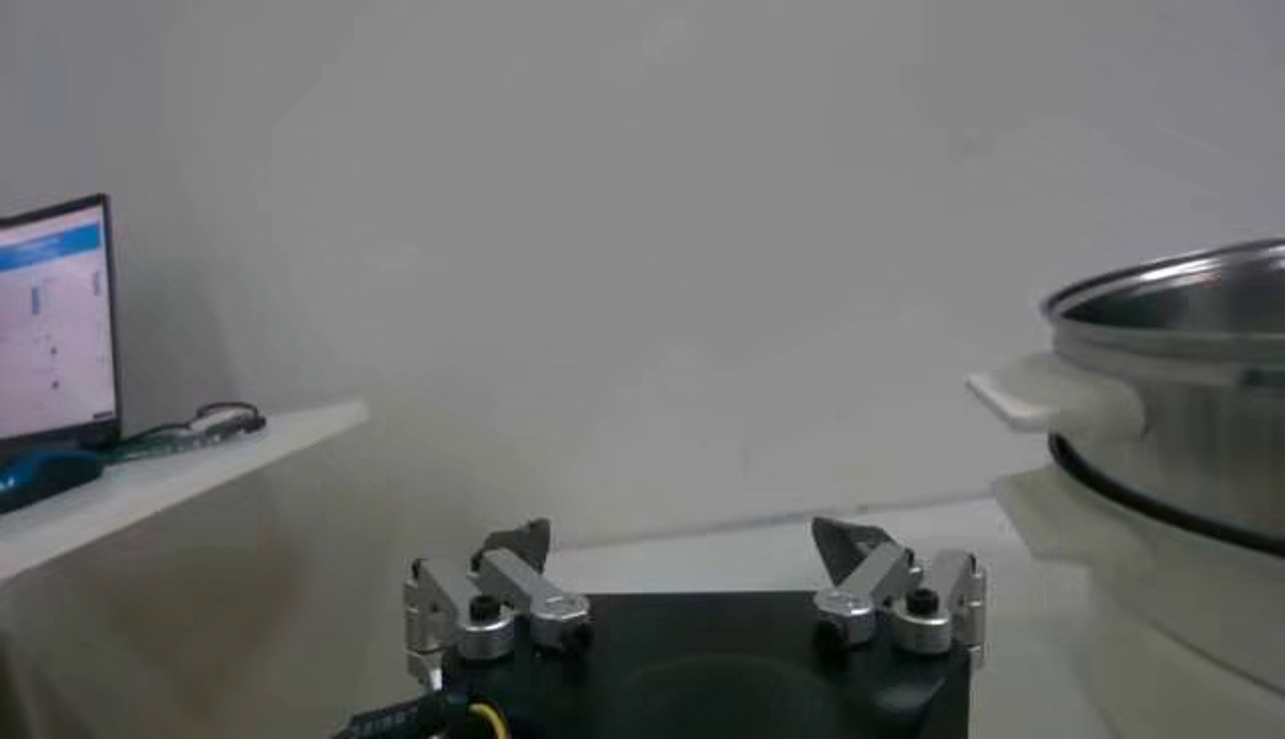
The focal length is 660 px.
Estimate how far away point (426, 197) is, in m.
0.669
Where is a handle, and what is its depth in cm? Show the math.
Location: (1047, 396)
Edge pixels: (967, 386), (1141, 403)
Apparent size = √((1141 - 967)² + (403 - 386)²) = 175 px
Real size ≈ 7.8 cm
Depth = focal length · real size / apparent size = 660 · 7.8 / 175 = 29.4 cm
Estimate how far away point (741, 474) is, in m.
0.667
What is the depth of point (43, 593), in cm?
86.0
